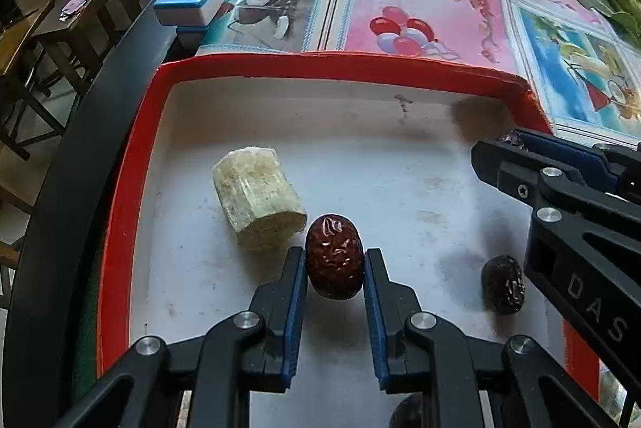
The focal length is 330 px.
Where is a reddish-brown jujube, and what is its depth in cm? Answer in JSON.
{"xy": [334, 264], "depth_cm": 11.1}
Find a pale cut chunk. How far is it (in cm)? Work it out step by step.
Position in the image: (258, 198)
Edges: (224, 216), (292, 184)
Apparent span = √((292 - 224)² + (216 - 184)²) = 75 px
Real span ≈ 2.9 cm
Distance from the camera = focal length × real span / apparent span = 330 × 2.9 / 75 = 12.8 cm
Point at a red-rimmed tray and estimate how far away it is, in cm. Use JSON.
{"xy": [125, 195], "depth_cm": 12.1}
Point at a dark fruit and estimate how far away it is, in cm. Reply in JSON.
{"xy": [406, 425], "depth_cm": 9.2}
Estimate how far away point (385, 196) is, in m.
0.153
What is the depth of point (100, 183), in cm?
15.4
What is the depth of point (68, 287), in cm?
12.6
